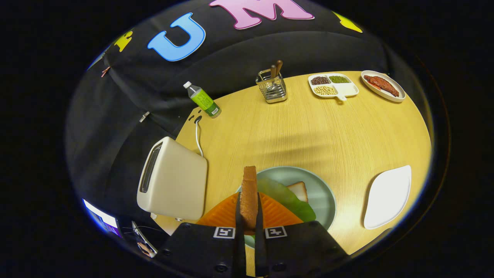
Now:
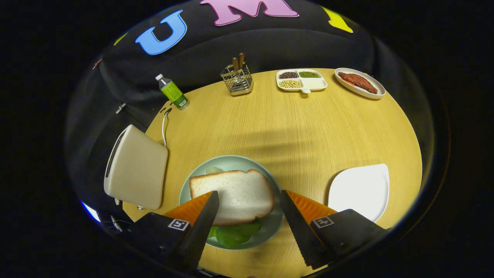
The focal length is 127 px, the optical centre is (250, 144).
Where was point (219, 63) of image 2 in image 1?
[245, 68]
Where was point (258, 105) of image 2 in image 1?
[298, 113]
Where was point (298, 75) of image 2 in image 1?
[329, 80]
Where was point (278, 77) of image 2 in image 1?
[311, 83]
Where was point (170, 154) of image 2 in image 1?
[209, 164]
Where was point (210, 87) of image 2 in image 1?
[241, 94]
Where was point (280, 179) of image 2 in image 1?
[329, 184]
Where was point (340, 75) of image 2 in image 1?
[367, 79]
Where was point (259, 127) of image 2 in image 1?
[304, 135]
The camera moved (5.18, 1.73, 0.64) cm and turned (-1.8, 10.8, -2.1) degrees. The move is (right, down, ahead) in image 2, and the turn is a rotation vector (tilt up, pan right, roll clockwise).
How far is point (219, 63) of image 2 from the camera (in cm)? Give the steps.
In image 1: (245, 68)
Lens distortion: too large to triangulate
Depth by eye ≈ 46.3 cm
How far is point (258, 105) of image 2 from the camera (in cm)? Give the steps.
In image 1: (298, 113)
Lens distortion: too large to triangulate
Depth by eye ≈ 33.9 cm
